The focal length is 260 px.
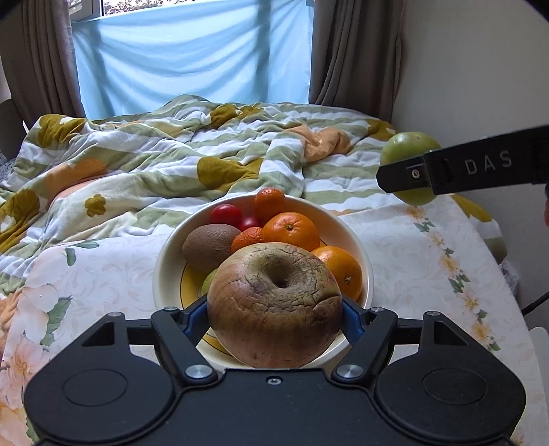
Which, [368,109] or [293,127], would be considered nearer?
[293,127]

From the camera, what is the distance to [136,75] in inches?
40.21

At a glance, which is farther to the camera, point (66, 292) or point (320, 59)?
point (320, 59)

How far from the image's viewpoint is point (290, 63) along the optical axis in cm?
115.4

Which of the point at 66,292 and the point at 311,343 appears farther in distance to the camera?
the point at 66,292

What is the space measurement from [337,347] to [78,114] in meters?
1.529

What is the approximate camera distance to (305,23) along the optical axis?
3.200 ft

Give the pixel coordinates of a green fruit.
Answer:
(208, 281)

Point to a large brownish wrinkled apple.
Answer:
(275, 305)

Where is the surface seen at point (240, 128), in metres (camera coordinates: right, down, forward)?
(-0.128, -0.412, 0.880)

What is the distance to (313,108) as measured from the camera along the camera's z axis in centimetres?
105.8

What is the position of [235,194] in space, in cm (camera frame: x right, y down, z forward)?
(-8.9, -10.3, 56.8)

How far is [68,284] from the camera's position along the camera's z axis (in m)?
0.229

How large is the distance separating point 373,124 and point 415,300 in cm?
94.1

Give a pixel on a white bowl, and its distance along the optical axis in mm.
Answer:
(165,268), 221 mm

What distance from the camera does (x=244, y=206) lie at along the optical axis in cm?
27.8

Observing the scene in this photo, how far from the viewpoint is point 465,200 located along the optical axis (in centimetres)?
49.8

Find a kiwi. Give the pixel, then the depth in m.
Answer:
(209, 242), 0.227 m

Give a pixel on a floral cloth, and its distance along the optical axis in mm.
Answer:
[412, 261], 273 mm

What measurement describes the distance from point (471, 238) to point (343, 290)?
0.251m

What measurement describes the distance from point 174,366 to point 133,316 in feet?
0.630

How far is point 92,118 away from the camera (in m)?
1.090
